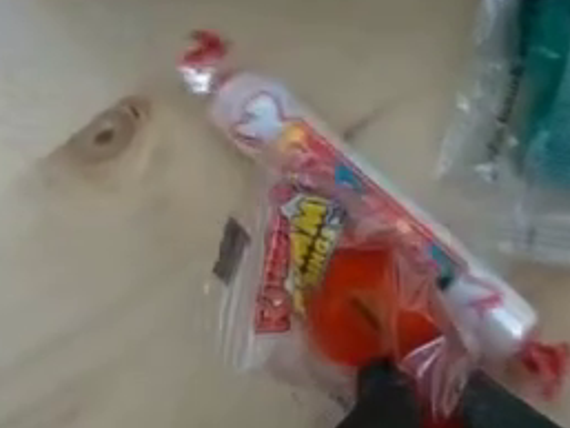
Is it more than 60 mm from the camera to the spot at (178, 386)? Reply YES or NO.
YES

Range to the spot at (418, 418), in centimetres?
8.7 cm

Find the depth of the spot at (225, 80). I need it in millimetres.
125 mm

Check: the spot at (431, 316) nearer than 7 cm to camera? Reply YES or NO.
NO

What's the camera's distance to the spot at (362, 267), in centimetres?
10.9 cm

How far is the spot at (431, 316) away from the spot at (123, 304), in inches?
1.9 in

